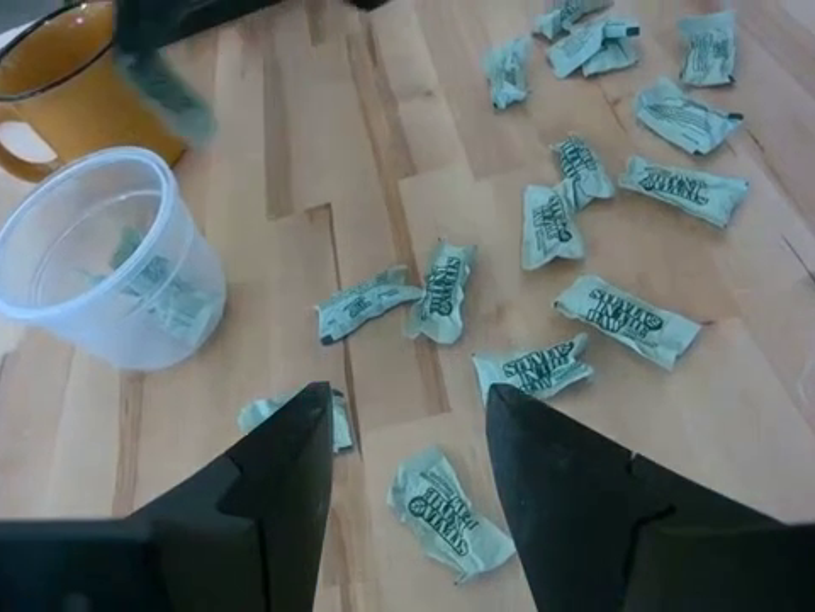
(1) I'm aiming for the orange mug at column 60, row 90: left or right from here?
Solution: Left.
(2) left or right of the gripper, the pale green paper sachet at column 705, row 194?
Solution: Right.
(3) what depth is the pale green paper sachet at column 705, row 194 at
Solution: About 26.4 centimeters.
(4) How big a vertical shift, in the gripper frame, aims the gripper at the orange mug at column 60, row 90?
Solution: Up: 6.8 centimeters.
